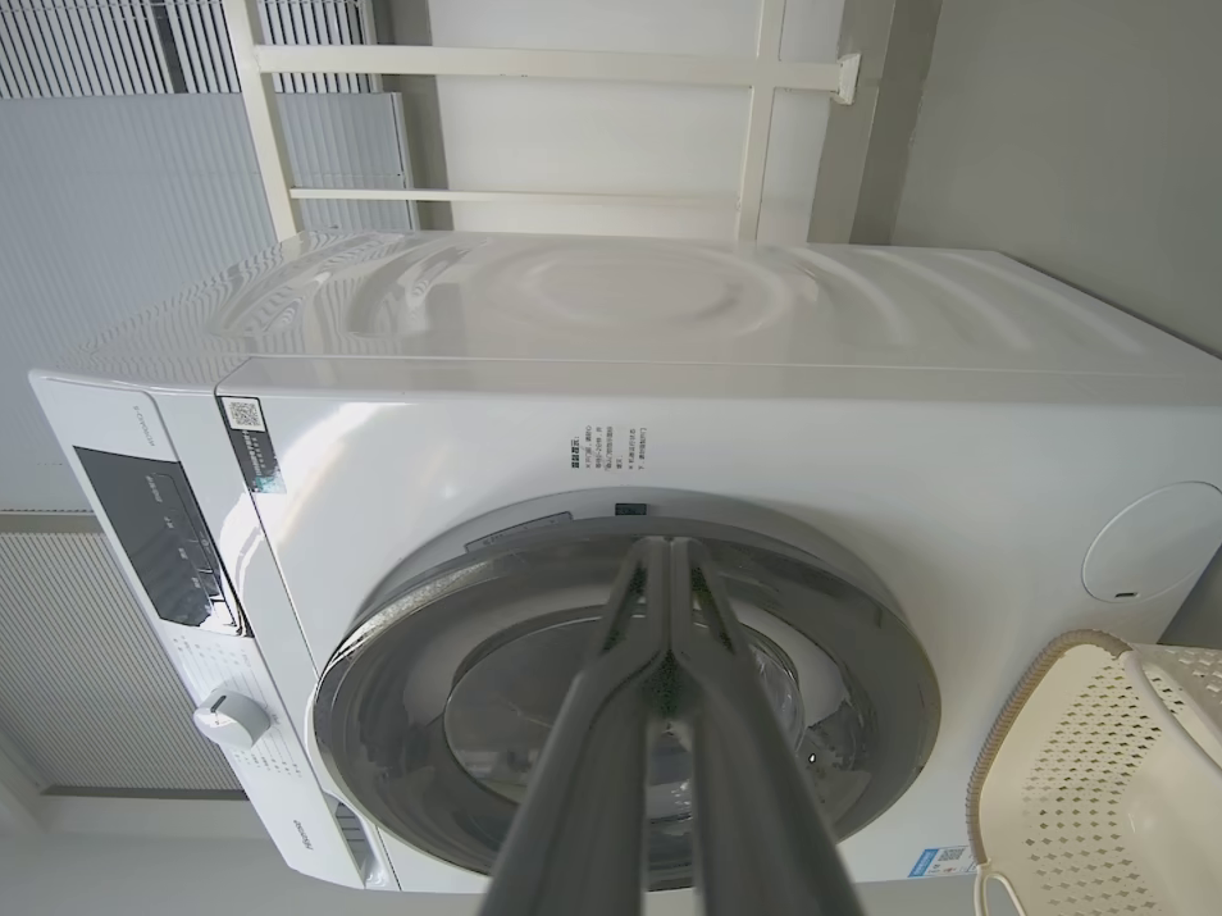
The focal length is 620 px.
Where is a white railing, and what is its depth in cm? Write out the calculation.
Position in the image: (761, 72)
Edges: (249, 116), (771, 116)
Apparent size = 771 − 249 = 522 px
Physical size ≈ 72.8 cm
Distance = focal length × physical size ÷ apparent size = 620 × 72.8 ÷ 522 = 86.5 cm
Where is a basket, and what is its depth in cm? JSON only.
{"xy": [1182, 796], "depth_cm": 48.8}
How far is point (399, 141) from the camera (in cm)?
94.9
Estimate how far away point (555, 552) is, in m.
0.35
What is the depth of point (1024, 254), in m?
0.65
